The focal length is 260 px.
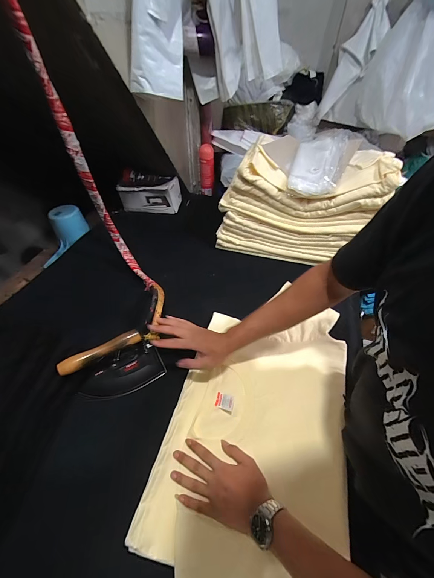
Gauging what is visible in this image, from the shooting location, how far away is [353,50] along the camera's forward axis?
3.385 ft

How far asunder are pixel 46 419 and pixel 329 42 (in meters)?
1.67

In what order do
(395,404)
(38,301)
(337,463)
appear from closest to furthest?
(395,404) → (337,463) → (38,301)

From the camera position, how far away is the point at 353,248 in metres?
0.80

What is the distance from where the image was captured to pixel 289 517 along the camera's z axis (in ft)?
1.30

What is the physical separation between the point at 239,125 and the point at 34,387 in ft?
4.07

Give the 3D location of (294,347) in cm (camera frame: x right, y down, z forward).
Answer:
(20.1, 15.3, 66.7)

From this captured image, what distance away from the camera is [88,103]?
752mm

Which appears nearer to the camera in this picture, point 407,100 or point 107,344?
point 107,344

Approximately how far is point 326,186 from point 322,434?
628 mm

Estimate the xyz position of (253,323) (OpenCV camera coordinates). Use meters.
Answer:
(0.078, 0.073, 0.544)

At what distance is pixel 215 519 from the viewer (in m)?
0.44

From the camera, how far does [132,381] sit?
0.60m

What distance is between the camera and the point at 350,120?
1.34 meters

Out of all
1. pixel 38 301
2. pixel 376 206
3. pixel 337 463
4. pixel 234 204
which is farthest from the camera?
pixel 38 301

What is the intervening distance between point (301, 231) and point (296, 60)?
2.969ft

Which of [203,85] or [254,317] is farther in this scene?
[203,85]

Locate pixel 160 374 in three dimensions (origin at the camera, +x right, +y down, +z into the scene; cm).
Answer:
(-13.6, 20.6, 62.1)

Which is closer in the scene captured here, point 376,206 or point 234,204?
point 376,206

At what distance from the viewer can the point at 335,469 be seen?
1.639ft

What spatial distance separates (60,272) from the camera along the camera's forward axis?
959mm

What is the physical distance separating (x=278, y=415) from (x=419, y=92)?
1.33 m

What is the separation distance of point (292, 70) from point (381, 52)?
35.8cm
